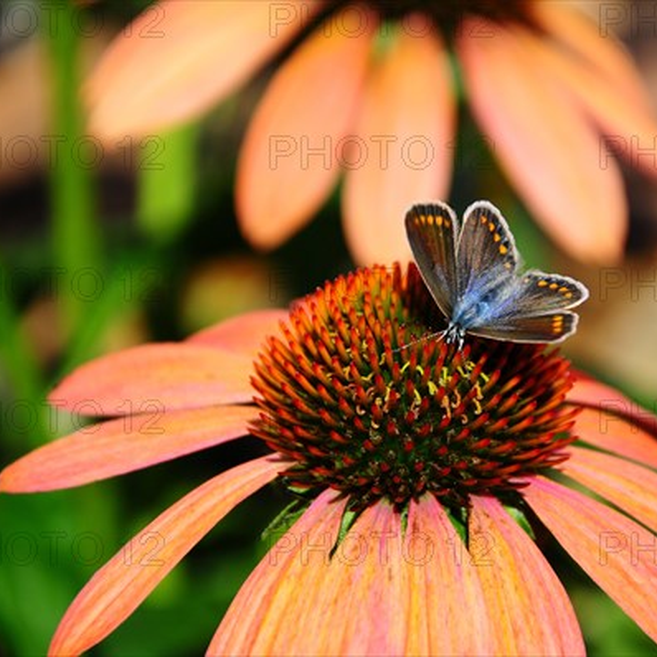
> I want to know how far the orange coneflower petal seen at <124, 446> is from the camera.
Roughly 8.8 in.
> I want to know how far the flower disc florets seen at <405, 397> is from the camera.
Roughly 8.5 in.
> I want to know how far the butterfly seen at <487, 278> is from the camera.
Roughly 8.7 in.
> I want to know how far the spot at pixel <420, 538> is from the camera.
Roughly 8.2 in.
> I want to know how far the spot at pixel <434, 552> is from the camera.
Roughly 8.1 in.
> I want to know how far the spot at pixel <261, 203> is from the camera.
Roughly 9.7 in.
